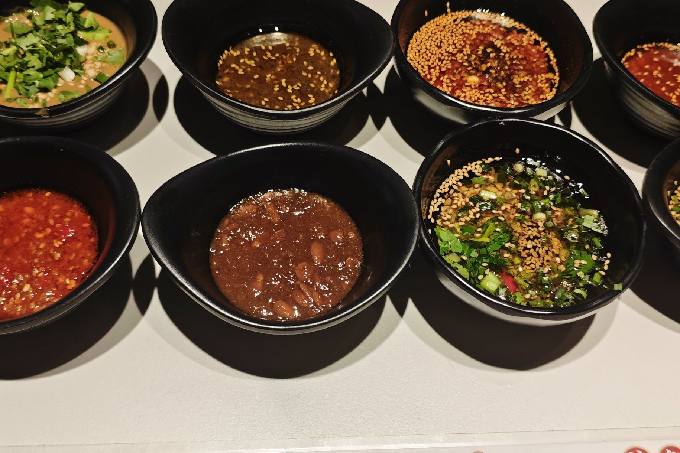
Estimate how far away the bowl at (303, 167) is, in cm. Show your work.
Opposite edges: (144, 238), (417, 238)
Real size ≈ 13.5 cm
Size in the image = 417 − 144 = 273 px
Focal length ≈ 700 px
Depth = focal length × real size / size in the image = 700 × 13.5 / 273 = 34.6 cm
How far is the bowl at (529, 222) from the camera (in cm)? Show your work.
Opposite edges: (419, 222), (645, 222)
Real size ≈ 11.7 cm
Size in the image = 645 − 419 = 226 px
Depth = focal length × real size / size in the image = 700 × 11.7 / 226 = 36.2 cm
